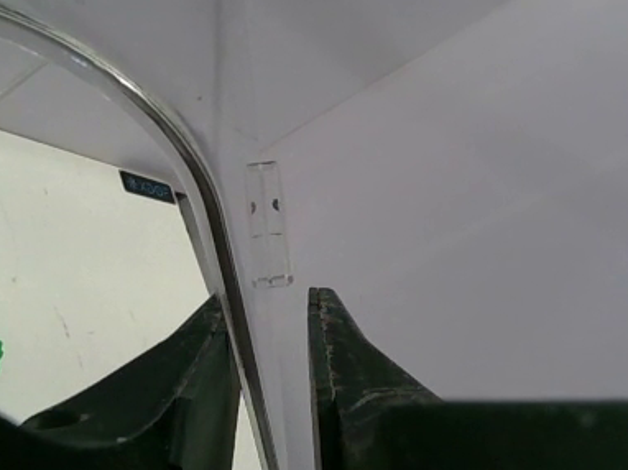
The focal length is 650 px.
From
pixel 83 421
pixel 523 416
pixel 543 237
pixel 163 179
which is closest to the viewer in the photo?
pixel 523 416

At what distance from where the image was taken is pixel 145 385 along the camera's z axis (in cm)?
8.8

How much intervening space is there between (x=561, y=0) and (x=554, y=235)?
292mm

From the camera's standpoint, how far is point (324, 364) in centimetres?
9.8

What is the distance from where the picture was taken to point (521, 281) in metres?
0.777

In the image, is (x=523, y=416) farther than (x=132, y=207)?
No

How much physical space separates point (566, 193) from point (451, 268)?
6.44 inches

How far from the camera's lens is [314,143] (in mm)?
924

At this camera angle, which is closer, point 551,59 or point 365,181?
point 551,59

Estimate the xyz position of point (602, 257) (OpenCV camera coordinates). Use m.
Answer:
(0.328, 0.025, 0.740)

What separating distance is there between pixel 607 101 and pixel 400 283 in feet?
1.085

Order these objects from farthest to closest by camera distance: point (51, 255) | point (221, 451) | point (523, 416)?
1. point (51, 255)
2. point (221, 451)
3. point (523, 416)

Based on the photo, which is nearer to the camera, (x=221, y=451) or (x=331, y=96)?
(x=221, y=451)

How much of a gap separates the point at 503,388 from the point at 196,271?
1.404ft

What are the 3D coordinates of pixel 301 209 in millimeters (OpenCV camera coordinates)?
(-18, -36, 921)

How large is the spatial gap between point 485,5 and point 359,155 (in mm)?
250

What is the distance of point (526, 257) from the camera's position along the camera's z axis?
2.555 feet

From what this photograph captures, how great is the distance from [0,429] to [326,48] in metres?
0.777

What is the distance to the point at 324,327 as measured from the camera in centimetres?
11.5

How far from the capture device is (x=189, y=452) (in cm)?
7.3

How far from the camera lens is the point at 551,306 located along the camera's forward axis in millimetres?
760

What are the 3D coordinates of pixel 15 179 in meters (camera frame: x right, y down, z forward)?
(-0.313, -0.058, 0.667)

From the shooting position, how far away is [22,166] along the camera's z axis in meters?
0.686
